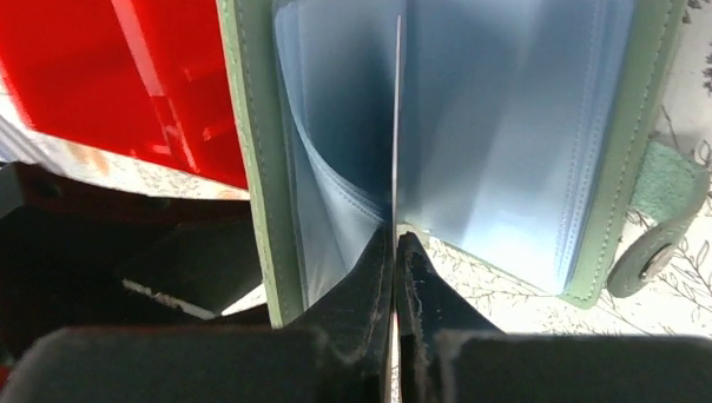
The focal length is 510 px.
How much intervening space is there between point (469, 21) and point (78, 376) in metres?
0.128

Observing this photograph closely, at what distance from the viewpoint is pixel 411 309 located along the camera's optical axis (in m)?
0.087

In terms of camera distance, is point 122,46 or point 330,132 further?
point 122,46

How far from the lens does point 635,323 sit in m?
0.156

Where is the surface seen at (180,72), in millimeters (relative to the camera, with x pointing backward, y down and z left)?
(-127, -32, 43)

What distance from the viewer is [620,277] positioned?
0.145 m

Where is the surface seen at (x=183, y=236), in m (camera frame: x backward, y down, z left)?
(-0.176, 0.011, 0.057)

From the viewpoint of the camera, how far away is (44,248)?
15.4 centimetres

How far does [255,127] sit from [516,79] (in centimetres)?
7.1

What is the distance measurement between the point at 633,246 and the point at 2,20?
26.2 cm

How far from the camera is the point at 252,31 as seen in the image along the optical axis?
0.348ft

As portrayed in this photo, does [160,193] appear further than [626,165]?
Yes

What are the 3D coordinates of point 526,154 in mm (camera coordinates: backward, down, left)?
(-144, -13, -49)

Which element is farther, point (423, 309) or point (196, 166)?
point (196, 166)

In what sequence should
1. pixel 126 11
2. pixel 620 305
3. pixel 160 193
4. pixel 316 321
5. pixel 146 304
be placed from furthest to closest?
pixel 160 193
pixel 146 304
pixel 620 305
pixel 126 11
pixel 316 321

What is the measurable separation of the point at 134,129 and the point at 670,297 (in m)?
0.240

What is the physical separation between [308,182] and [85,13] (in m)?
0.193

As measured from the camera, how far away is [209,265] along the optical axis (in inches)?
7.60

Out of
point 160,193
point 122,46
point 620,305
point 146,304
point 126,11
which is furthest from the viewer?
point 160,193

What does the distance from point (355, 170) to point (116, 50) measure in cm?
19.2

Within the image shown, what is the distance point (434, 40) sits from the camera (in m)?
0.143

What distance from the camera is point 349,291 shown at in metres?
0.097

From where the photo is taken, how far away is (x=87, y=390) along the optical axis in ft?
0.109
